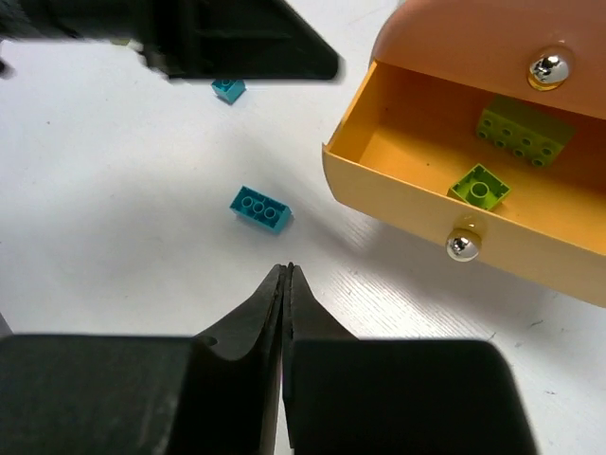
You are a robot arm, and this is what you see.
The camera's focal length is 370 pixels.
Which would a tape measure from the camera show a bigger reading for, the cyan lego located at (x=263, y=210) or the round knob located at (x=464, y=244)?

the cyan lego

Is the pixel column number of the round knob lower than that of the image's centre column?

no

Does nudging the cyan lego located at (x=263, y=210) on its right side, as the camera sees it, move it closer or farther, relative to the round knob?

farther

